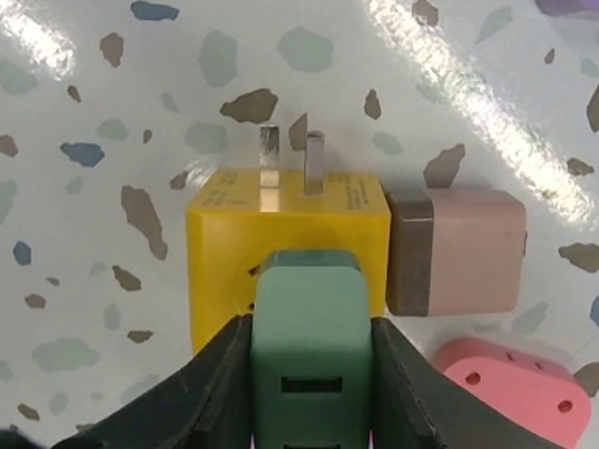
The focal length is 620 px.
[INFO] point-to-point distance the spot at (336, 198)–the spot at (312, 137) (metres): 0.023
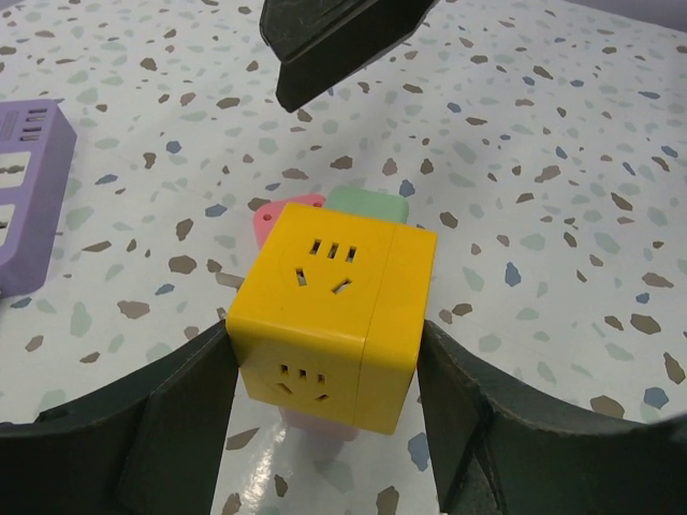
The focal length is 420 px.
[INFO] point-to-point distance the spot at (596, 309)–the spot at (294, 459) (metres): 0.213
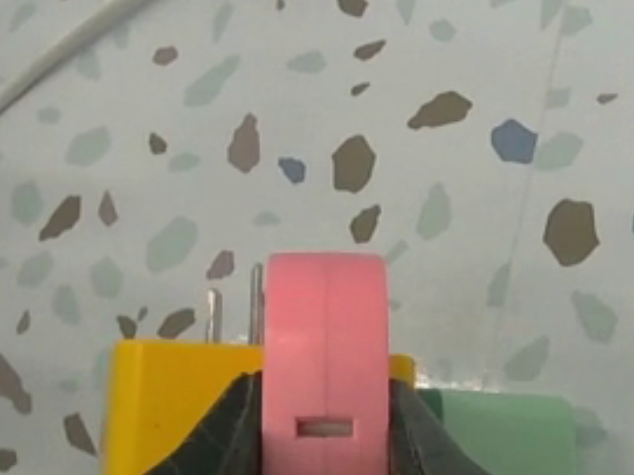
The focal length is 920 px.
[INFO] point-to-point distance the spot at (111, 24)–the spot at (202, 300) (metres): 0.124
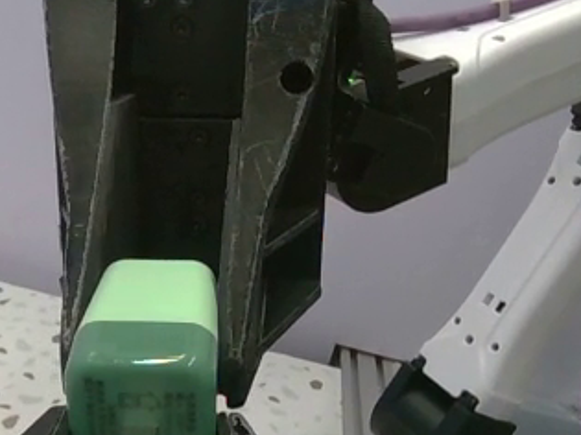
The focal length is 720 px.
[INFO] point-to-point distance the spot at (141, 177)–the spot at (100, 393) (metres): 0.093
